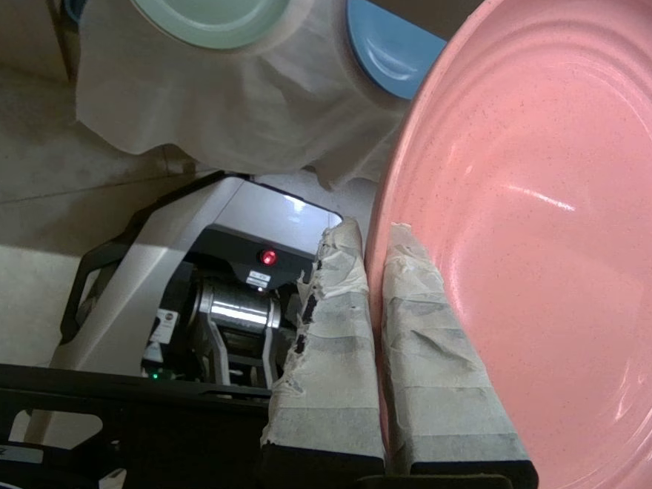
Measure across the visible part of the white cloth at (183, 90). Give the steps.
Actual size ≈ 40.5 cm
Edges: (76, 90), (382, 90)
Apparent size = 382 - 76 = 306 px
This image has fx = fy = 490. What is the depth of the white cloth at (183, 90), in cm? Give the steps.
Depth = focal length × actual size / apparent size = 490 × 40.5 / 306 = 64.9 cm
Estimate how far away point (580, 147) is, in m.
0.17
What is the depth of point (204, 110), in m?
0.65
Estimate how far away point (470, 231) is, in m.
0.16
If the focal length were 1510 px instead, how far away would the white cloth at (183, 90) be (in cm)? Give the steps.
Depth = focal length × actual size / apparent size = 1510 × 40.5 / 306 = 199.9 cm
